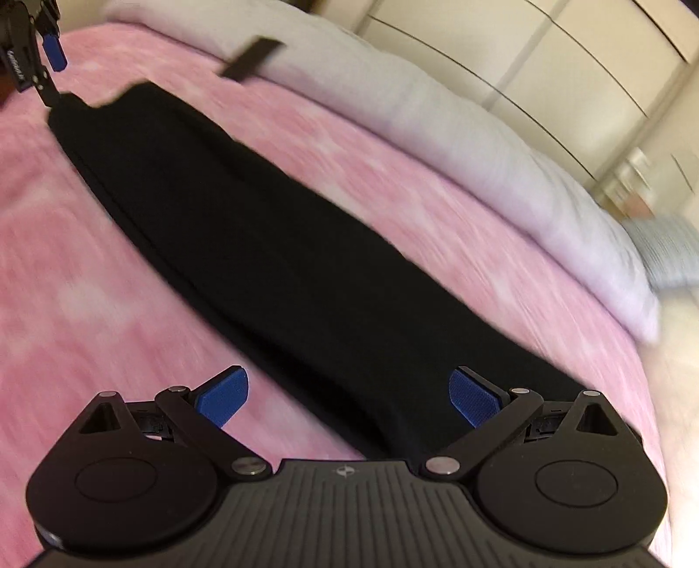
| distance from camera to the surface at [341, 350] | 0.259 m |
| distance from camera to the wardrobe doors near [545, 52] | 1.100 m |
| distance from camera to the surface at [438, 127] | 0.591 m |
